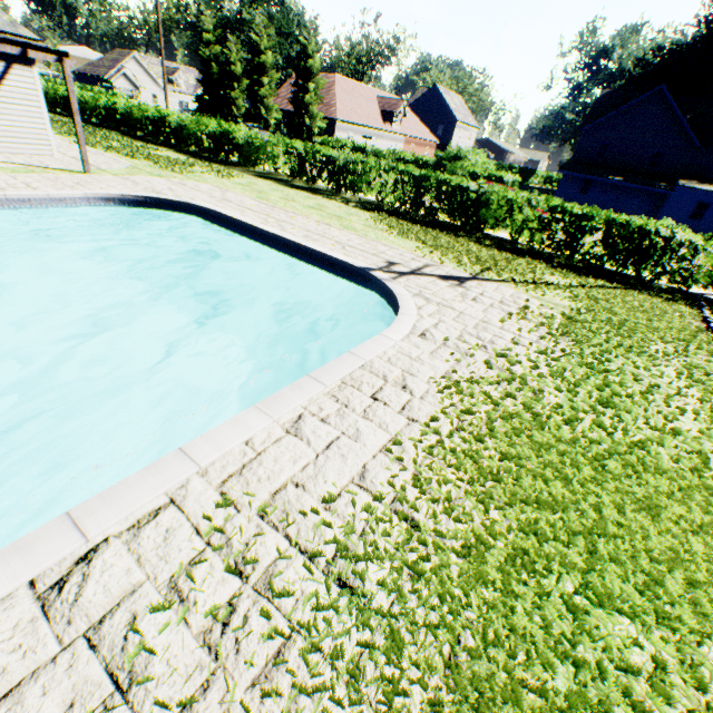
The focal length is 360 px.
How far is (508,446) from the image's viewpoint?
153 inches

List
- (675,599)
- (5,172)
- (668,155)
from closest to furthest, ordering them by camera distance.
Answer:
(675,599), (5,172), (668,155)

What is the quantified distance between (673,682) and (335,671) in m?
2.13

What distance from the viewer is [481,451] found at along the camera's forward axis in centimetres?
361

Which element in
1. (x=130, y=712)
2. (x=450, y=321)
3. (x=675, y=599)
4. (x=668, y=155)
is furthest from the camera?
(x=668, y=155)

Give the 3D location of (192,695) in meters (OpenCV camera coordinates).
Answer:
(-0.86, 1.78, 1.87)

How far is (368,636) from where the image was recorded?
7.06ft

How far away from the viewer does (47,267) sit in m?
9.80

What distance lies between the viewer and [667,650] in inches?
94.4

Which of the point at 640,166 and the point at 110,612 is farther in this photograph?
the point at 640,166

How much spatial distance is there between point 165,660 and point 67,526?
115cm

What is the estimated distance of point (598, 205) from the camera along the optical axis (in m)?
39.8

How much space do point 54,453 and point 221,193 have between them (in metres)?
10.2

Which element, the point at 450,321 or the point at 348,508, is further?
the point at 450,321

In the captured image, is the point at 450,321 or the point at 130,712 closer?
the point at 130,712

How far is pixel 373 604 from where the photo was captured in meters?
2.38

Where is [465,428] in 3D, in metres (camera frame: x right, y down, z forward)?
(1.21, 0.80, 3.98)

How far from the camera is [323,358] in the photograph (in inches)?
396

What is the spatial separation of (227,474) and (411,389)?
241cm

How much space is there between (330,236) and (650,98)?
43951 millimetres

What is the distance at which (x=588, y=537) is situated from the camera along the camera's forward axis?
303cm

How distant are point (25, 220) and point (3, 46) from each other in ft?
15.8

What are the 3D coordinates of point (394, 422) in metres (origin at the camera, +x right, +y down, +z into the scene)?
(0.42, 0.73, 3.94)
